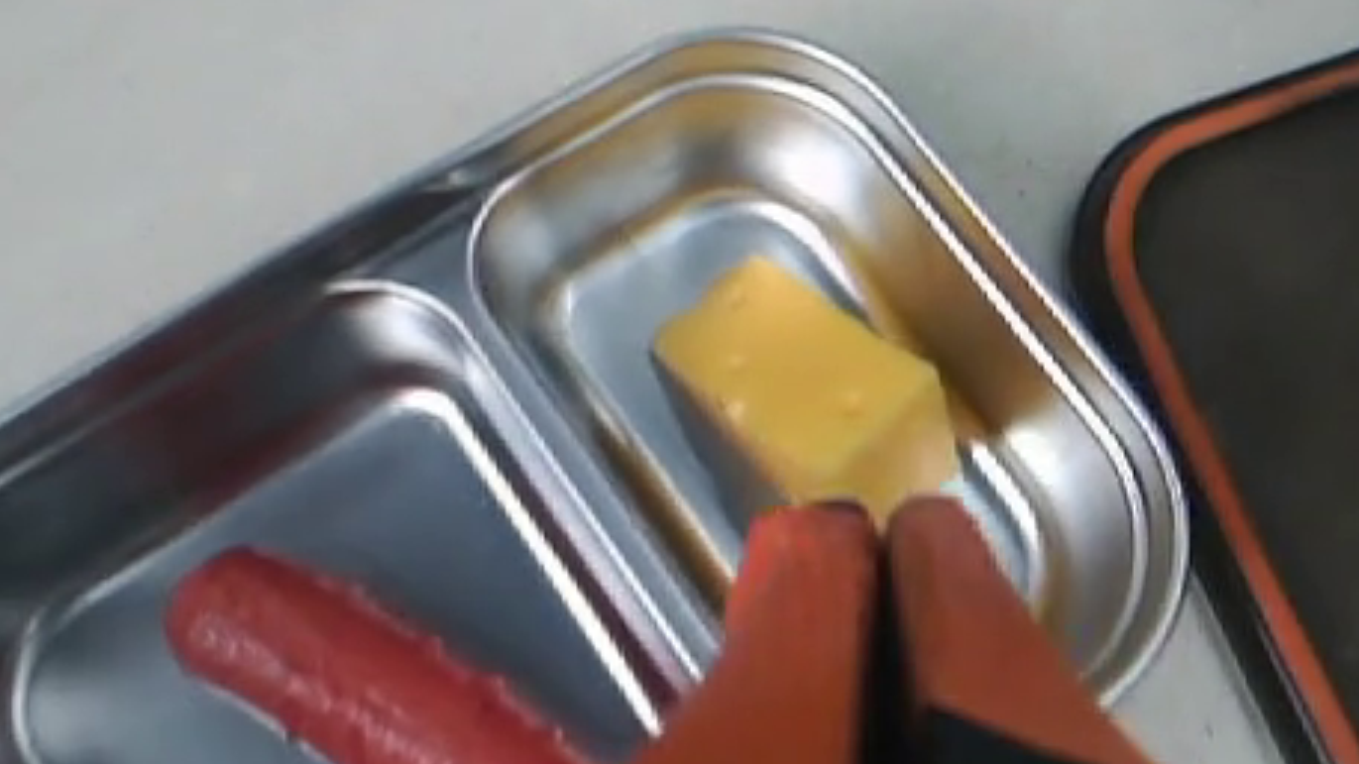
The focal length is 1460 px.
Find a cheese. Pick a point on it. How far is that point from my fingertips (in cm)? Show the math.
Where the fingertips would meet: pixel (885, 616), depth: about 12.0 cm
Cheese: pixel (840, 411), depth: about 27.3 cm
Ahead = object depth - fingertip depth = 27.3 - 12.0 = 15.3 cm
Right of the fingertips: about -0.6 cm
Down from the fingertips: about 0.3 cm
Distance = sqrt(ahead^2 + right^2 + down^2) = sqrt(15.3^2 + (-0.6)^2 + 0.3^2) = 15.3 cm
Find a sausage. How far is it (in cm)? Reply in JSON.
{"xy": [355, 685], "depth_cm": 26.2}
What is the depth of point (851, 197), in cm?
30.6
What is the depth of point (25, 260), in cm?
31.4
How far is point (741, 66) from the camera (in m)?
0.286
